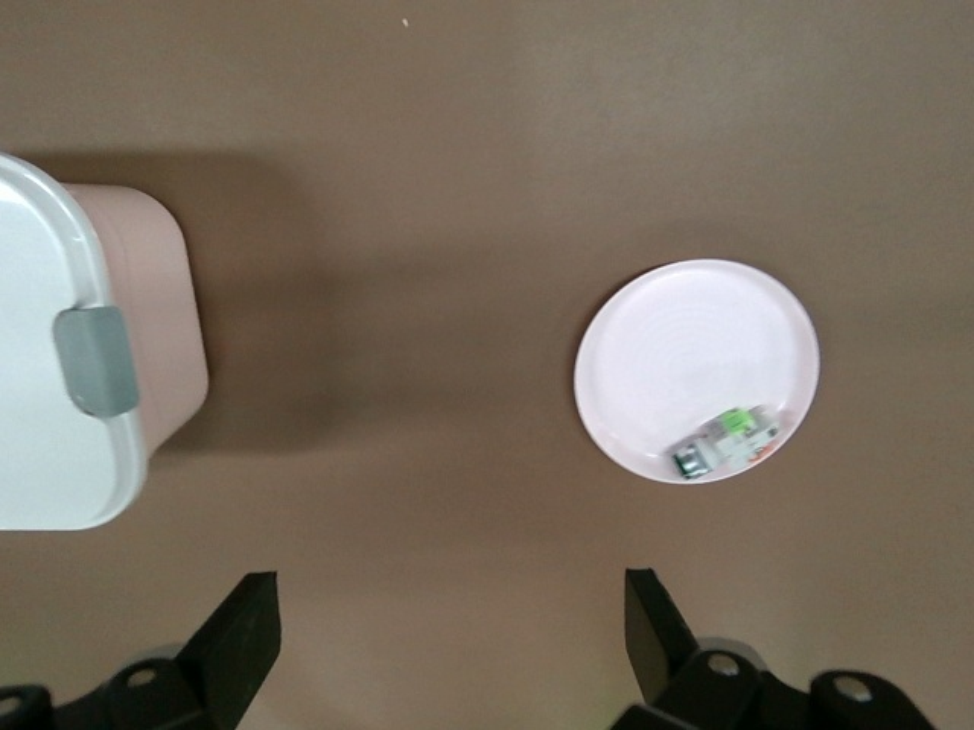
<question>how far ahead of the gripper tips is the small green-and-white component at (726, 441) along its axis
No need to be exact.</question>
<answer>Around 0.29 m</answer>
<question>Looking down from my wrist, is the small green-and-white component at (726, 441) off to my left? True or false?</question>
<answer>False</answer>
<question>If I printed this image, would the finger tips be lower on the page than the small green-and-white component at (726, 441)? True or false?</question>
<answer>True</answer>
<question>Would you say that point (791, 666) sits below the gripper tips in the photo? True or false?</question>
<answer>True</answer>
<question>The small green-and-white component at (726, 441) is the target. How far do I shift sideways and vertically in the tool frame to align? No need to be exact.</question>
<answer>Right 0.20 m, then down 0.03 m</answer>
